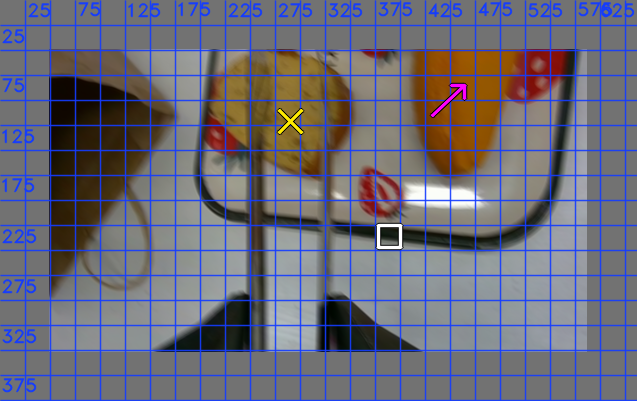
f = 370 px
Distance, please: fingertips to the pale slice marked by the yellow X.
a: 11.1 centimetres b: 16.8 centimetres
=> b
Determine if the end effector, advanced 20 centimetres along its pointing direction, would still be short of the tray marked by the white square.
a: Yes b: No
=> b
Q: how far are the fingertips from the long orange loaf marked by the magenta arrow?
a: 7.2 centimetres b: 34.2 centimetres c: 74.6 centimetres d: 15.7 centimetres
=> d
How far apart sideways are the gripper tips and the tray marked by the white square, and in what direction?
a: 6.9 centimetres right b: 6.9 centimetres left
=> a
